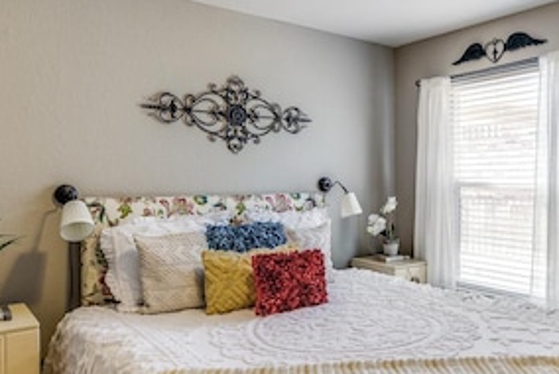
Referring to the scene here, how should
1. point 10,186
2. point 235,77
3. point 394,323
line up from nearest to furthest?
1. point 394,323
2. point 10,186
3. point 235,77

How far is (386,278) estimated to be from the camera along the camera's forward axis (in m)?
3.04

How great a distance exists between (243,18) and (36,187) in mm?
1582

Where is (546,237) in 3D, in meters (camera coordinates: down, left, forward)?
(0.30, -1.62, 2.95)

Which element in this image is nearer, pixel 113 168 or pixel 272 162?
pixel 113 168

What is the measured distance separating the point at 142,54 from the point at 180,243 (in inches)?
44.6

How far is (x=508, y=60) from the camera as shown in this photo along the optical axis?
324cm

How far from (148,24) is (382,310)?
2046mm

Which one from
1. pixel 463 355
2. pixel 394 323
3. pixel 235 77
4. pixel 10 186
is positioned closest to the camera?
pixel 463 355

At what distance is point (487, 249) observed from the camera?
3.39 m

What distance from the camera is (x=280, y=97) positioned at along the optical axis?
356 cm

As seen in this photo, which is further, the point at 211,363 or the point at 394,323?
the point at 394,323

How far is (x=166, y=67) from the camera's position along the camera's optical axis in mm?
3139

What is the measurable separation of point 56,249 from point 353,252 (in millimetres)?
2055

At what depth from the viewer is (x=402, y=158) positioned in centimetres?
411

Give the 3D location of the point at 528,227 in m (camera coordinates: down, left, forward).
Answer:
(0.26, -1.59, 3.12)

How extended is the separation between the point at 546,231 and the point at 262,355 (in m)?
2.01

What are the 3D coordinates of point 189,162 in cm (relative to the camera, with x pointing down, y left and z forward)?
(-15, 50, 322)

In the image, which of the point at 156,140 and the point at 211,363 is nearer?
the point at 211,363

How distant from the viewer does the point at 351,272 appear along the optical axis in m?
3.21

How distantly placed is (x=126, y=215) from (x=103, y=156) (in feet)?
1.17

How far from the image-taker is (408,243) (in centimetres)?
403

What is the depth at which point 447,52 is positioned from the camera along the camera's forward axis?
370 cm
